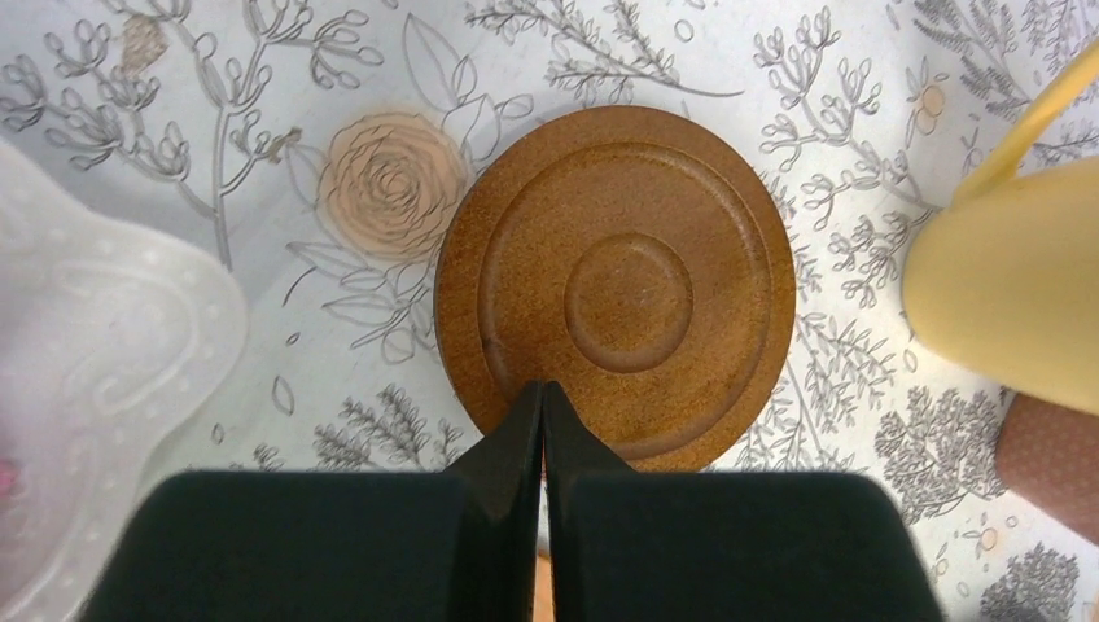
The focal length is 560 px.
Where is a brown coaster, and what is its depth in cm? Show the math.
Location: (616, 277)
Edge pixels: (445, 241), (791, 323)
Size in pixels = √((791 - 445)² + (323 - 241)²) = 356 px
Real size ≈ 10.8 cm
Depth = focal length × real size / size in pixels = 560 × 10.8 / 356 = 17.0 cm
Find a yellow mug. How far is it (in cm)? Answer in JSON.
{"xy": [1001, 266], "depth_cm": 16.2}
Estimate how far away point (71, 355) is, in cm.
12.2
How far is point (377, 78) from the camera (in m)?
0.144
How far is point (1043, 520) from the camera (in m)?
0.231
